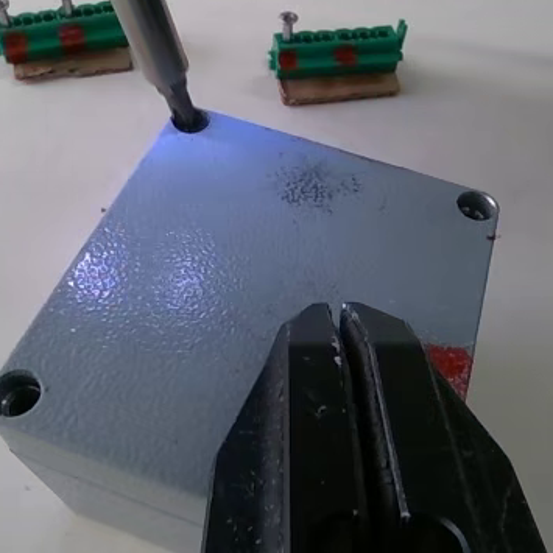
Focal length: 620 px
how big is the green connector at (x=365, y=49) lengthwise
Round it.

0.05 meters

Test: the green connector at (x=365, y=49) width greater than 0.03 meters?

No

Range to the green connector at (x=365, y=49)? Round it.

0.22 meters

